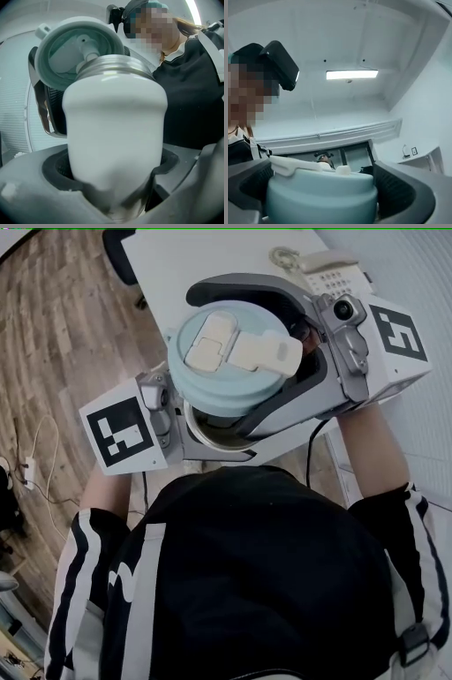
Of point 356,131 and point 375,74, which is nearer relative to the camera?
point 375,74

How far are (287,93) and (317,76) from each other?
1.044 m

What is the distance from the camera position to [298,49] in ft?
6.237

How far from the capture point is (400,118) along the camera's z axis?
302.4 cm

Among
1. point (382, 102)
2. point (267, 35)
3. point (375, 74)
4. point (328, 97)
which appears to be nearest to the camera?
point (267, 35)

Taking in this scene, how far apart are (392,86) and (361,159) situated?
256.4 cm

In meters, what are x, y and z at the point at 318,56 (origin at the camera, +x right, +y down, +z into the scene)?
(-0.468, -1.333, 2.185)

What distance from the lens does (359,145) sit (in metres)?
3.186

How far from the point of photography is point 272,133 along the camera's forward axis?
8.263 feet

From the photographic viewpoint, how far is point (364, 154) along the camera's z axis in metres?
3.075

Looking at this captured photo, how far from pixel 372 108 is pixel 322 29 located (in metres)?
2.816

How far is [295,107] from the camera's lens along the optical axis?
3.088 m

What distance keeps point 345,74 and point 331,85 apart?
95.7 centimetres

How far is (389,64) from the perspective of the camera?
290.7 cm

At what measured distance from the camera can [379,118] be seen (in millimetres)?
3387

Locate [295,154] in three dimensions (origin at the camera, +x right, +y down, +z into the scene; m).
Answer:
(-1.313, 1.299, 2.717)

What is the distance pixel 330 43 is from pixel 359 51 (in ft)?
2.542

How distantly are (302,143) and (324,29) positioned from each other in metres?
2.753

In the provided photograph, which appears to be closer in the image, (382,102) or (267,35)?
(267,35)

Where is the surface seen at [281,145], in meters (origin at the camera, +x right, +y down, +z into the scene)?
(-1.545, 0.902, 2.344)

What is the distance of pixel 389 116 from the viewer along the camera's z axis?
350.0 cm

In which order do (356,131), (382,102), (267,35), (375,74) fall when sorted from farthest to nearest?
(382,102)
(356,131)
(375,74)
(267,35)
